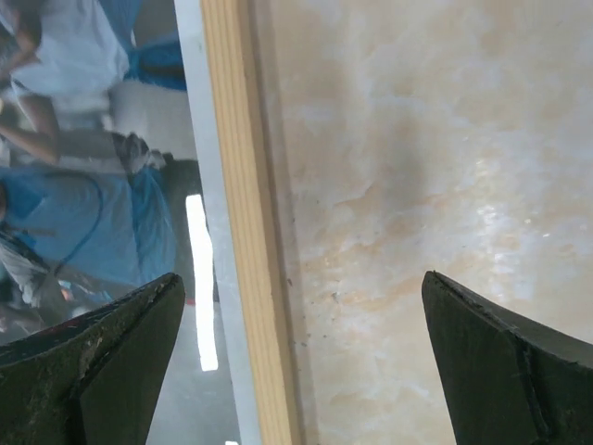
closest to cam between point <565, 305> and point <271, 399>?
point <565, 305>

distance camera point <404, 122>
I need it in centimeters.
21.4

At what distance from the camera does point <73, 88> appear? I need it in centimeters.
25.7

